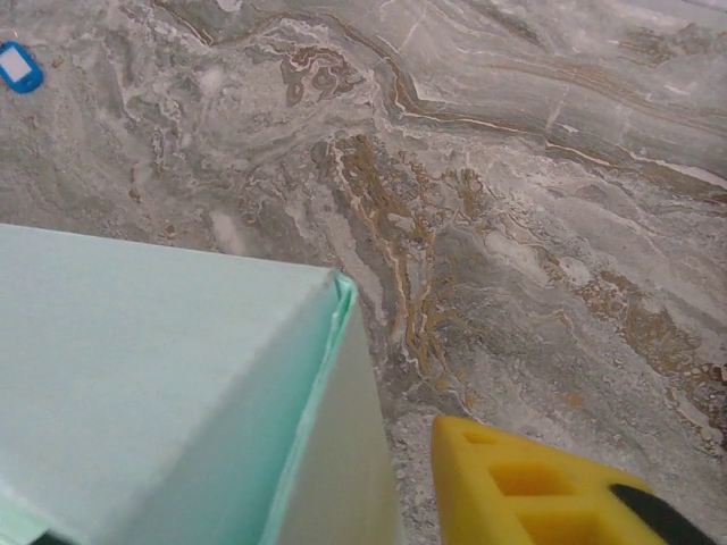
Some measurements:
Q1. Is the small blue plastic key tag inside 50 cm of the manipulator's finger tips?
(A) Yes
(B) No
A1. A

